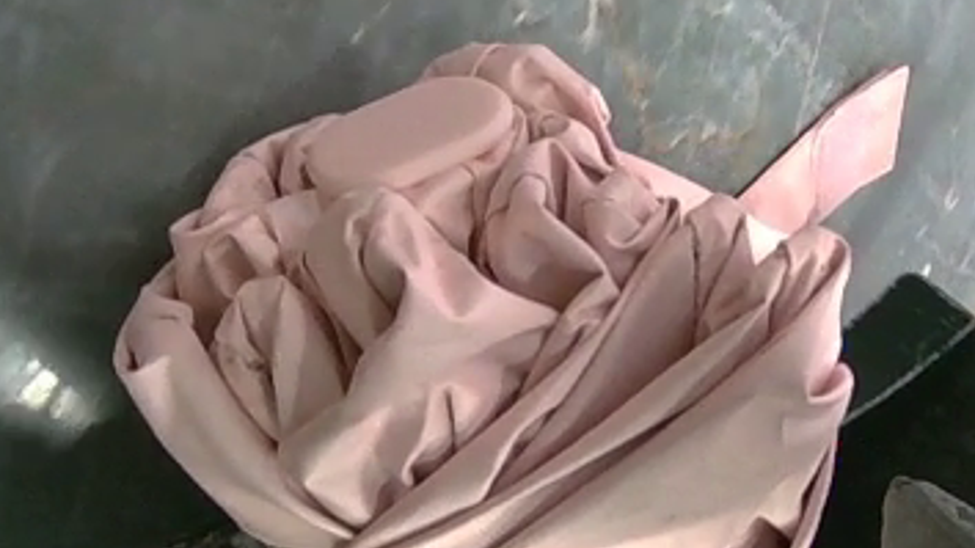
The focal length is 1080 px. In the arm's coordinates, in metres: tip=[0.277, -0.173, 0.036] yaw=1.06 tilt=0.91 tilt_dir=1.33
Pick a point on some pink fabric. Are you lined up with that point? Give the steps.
Pink fabric: pixel (508, 381)
Going straight down, the gripper lands at: (580, 520)
Offset right in the picture ≈ -0.023 m
Offset up in the picture ≈ 0.042 m
Picture right, in the arm's axes = (cos(yaw), sin(yaw)) = (cos(1.06), sin(1.06)) = (0.489, 0.872)
Picture up, in the arm's axes = (-sin(yaw), cos(yaw)) = (-0.872, 0.489)
Move = offset right × picture right + offset up × picture up = -0.023 × (0.489, 0.872) + 0.042 × (-0.872, 0.489) = (-0.048, 0.000) m
Target = tip + move = (0.277, -0.173) + (-0.048, 0.000) = (0.229, -0.173) m
Length of the move = √((-0.048)² + 0.000²) = 0.048 m
Lined up (within 0.02 m)? 0.048 ≥ 0.02, so no
